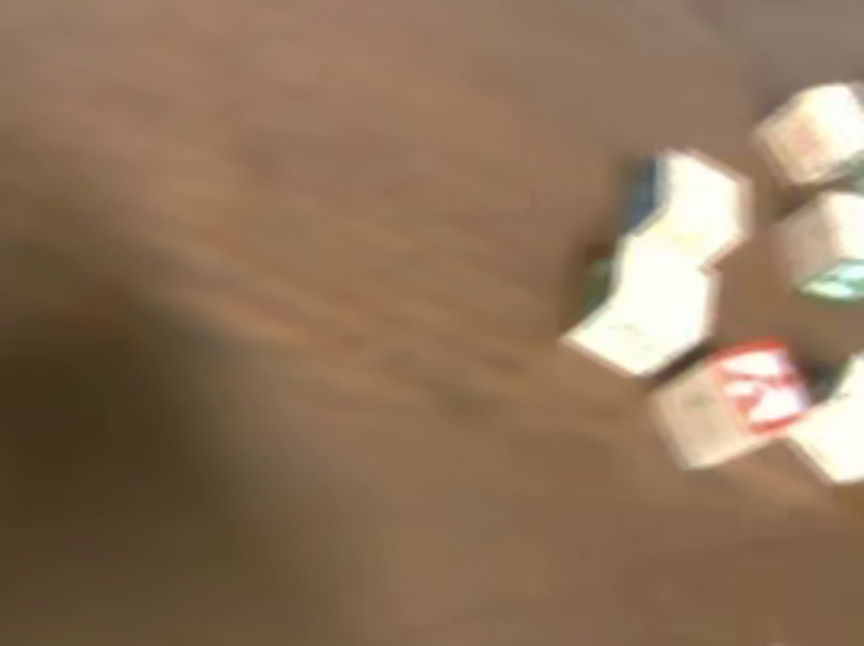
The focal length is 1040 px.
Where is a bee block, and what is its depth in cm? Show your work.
Pixel: (849, 251)
Endpoints: (848, 193), (848, 299)
Span in pixels = 299 - 193 = 106 px
True span: about 4.2 cm
Depth = focal length * true span / span in pixels = 1040 * 4.2 / 106 = 41.2 cm
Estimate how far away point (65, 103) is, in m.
0.311
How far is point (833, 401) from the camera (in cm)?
35.6
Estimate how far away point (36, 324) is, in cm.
27.8
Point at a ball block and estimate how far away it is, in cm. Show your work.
Pixel: (734, 401)
Endpoints: (664, 437), (795, 371)
Span in pixels = sqrt((795 - 664)^2 + (437 - 371)^2) = 147 px
True span: about 4.7 cm
Depth = focal length * true span / span in pixels = 1040 * 4.7 / 147 = 33.3 cm
